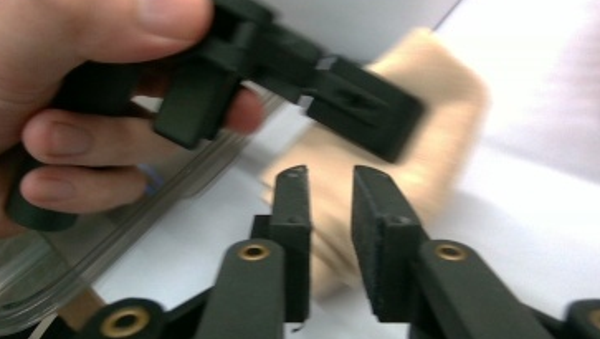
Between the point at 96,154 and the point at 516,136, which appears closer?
the point at 96,154

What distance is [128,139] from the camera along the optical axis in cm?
13.4

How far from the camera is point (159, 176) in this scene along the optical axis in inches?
7.53

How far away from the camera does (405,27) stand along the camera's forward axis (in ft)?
0.711

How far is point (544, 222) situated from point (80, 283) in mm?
196

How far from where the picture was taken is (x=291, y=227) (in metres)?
0.071

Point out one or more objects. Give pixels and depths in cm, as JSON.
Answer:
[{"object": "cloth", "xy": [440, 103], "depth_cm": 12.6}]

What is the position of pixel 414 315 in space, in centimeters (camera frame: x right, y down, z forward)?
(2.3, 3.0, 7.3)

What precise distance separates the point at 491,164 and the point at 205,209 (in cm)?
13.8

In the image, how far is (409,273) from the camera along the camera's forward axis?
74 mm

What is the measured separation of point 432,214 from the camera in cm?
12.9

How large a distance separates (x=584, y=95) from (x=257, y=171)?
17.5 centimetres

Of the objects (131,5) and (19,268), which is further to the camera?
(19,268)

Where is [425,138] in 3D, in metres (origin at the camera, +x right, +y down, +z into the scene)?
(0.044, -0.011, 0.127)

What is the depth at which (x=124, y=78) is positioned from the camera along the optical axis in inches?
5.15

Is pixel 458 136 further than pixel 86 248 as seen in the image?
No

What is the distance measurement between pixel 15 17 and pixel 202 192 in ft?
0.360

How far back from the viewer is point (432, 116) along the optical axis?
5.00 inches
